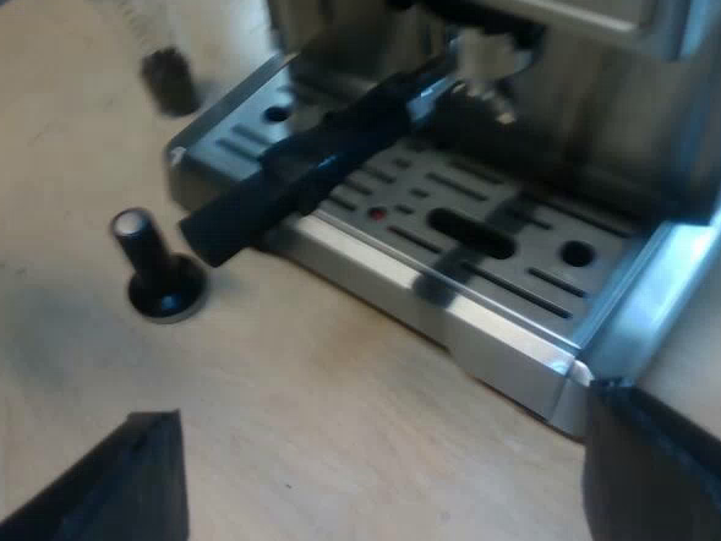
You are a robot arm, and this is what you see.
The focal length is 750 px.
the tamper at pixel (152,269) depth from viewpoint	454 millimeters
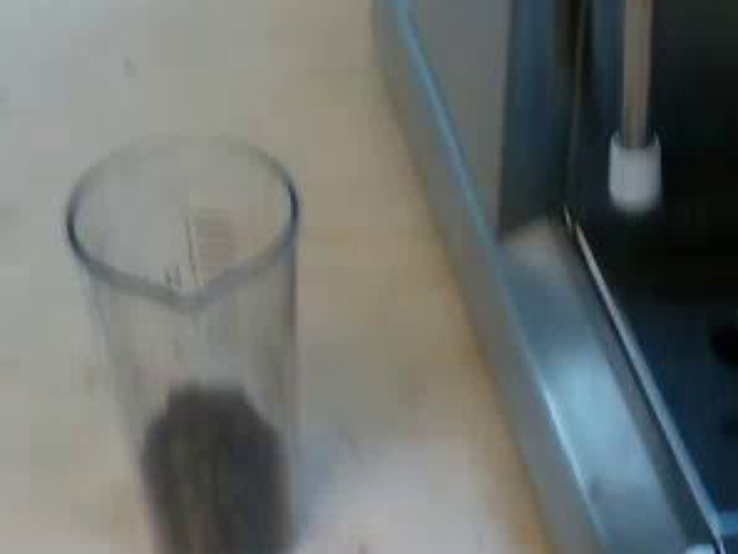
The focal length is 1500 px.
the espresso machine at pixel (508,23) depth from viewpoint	378 millimeters
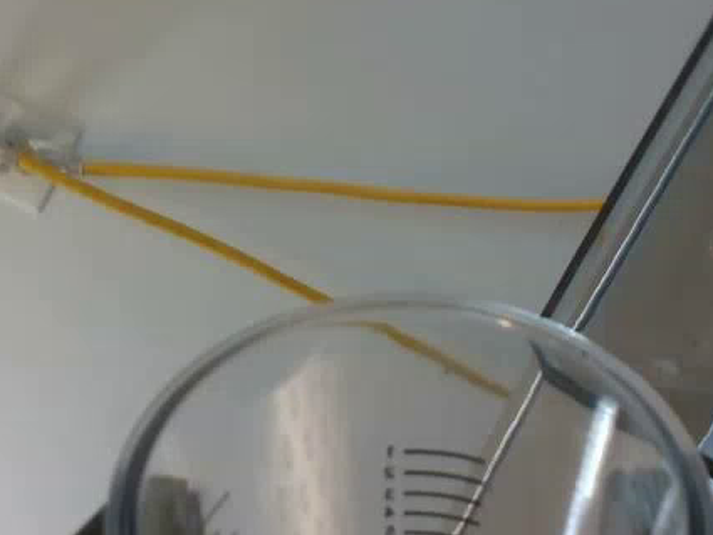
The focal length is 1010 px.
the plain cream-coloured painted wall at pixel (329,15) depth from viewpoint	895 millimeters
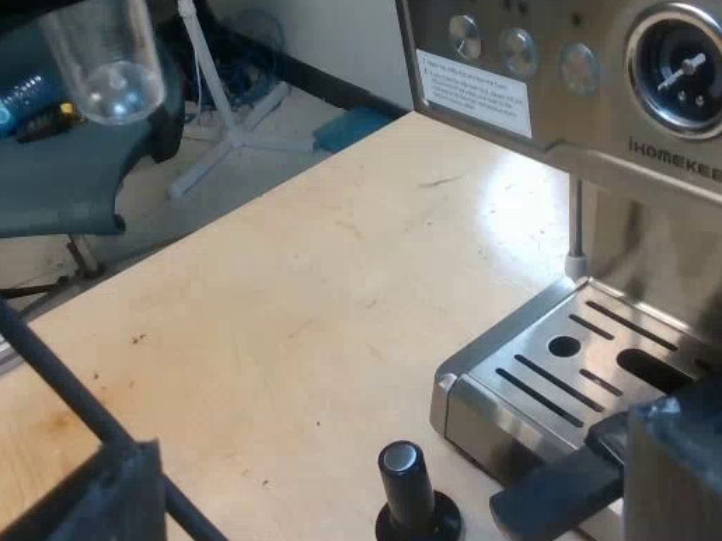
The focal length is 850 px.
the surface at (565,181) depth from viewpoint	742 millimeters
